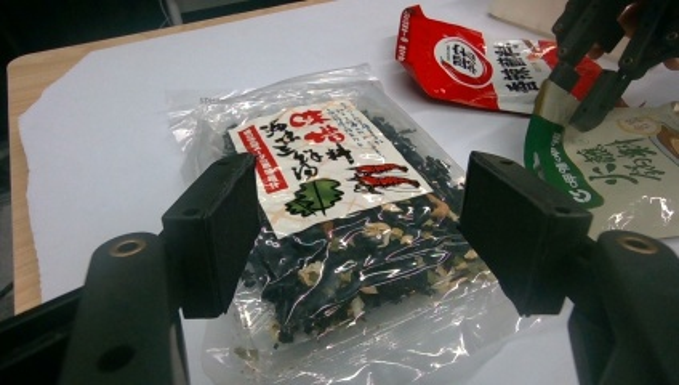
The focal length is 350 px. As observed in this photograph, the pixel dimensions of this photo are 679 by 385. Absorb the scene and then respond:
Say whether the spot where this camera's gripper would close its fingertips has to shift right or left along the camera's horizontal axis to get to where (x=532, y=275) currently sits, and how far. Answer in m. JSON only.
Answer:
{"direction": "right", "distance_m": 0.040}

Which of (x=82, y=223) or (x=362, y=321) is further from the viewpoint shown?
(x=82, y=223)

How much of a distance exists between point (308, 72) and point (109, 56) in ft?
0.71

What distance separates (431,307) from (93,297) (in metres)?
0.15

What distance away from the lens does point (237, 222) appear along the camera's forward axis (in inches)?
3.62

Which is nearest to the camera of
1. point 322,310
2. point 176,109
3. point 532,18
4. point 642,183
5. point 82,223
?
point 322,310

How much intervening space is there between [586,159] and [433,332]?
0.20m

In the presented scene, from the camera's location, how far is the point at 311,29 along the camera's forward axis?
1.418ft

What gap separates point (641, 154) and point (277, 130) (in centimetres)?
27.1

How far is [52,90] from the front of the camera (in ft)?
1.06

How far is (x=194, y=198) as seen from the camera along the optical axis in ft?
0.27

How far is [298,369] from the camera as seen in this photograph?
14.6cm

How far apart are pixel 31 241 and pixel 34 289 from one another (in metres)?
0.04

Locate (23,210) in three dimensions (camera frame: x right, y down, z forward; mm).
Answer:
(-209, 12, 227)

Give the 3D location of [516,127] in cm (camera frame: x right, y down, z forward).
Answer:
(15.2, -5.6, 29.8)

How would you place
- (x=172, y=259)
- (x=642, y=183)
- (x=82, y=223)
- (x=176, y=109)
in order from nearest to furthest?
(x=172, y=259) < (x=82, y=223) < (x=642, y=183) < (x=176, y=109)

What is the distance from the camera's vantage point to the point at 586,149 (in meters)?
0.27

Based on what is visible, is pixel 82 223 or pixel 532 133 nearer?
pixel 82 223

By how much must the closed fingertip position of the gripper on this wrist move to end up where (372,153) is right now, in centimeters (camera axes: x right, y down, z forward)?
(1.7, -2.2, 12.6)

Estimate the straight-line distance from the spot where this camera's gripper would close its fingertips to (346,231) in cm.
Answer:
7.9

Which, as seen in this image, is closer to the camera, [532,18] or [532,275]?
[532,275]

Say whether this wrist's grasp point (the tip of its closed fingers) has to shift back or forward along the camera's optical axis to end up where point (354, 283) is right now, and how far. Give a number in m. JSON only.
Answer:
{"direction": "forward", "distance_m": 0.060}

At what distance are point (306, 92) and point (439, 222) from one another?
0.556 feet

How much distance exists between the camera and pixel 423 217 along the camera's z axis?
19.8 centimetres

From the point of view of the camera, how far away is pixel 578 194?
24.0 cm

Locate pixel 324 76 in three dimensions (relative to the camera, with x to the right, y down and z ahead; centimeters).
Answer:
(-1.4, -11.0, 32.9)

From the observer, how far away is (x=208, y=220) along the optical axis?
2.95 inches
